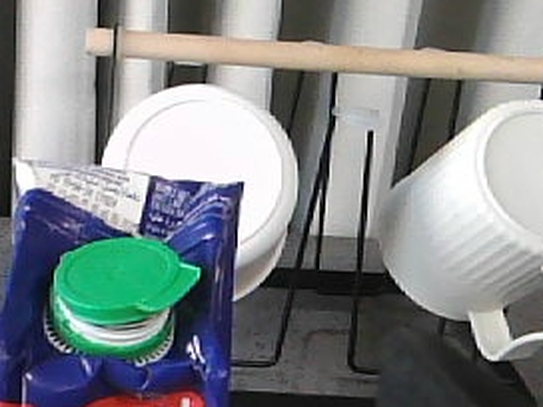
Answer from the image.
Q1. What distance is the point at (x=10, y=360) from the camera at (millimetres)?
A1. 216

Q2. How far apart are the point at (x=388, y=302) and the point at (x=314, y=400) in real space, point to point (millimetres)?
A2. 120

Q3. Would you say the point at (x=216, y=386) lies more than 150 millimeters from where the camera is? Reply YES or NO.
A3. YES.

